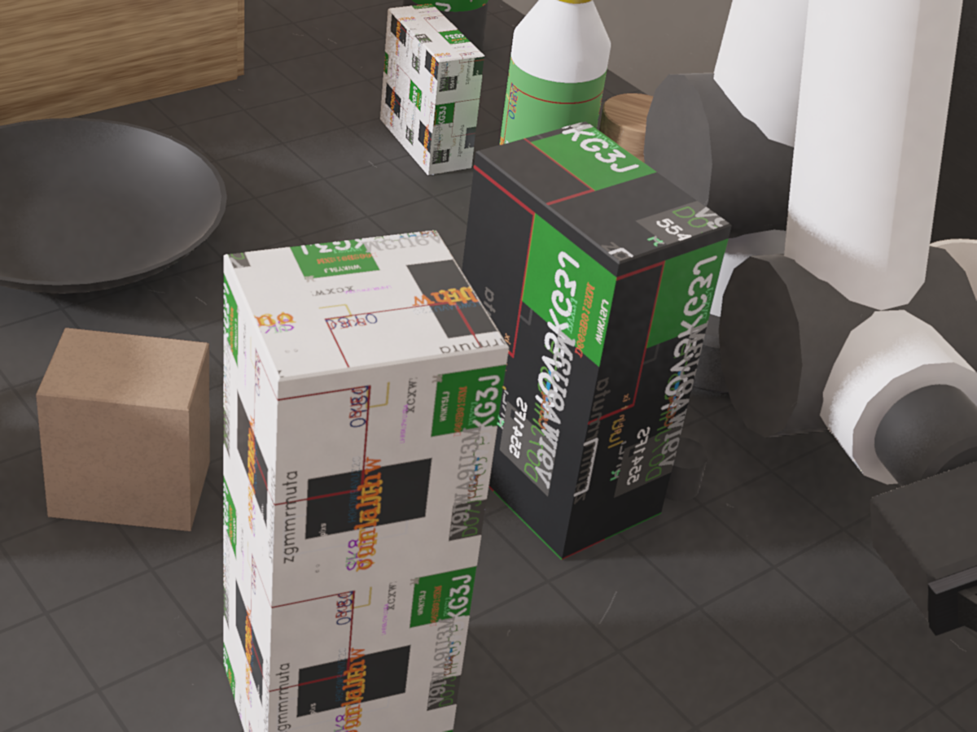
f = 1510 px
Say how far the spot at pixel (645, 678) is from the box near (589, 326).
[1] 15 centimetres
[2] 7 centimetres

[1]

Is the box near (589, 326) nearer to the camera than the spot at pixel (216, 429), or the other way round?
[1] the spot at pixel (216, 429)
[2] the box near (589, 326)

[2]

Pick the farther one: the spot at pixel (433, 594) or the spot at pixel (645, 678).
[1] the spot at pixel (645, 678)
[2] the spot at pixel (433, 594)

[1]

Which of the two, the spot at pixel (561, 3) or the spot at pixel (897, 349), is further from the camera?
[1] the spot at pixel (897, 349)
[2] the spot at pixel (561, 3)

[2]

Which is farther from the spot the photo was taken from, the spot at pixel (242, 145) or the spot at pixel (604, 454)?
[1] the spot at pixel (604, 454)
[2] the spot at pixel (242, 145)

[2]

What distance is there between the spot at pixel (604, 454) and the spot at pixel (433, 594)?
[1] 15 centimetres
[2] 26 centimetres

[1]

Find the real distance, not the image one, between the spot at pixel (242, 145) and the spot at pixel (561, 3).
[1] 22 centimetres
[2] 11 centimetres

[1]

